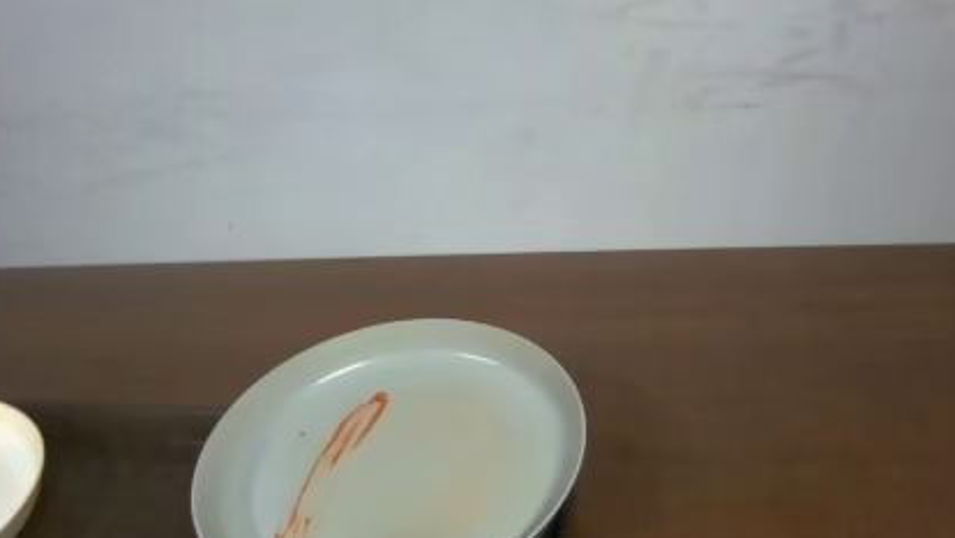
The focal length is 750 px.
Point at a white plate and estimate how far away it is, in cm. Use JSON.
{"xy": [388, 467], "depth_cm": 38.4}
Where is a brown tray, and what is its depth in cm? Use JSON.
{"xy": [104, 532], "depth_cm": 36.9}
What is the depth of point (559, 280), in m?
0.575
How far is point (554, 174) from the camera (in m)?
0.591
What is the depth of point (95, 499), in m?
0.391
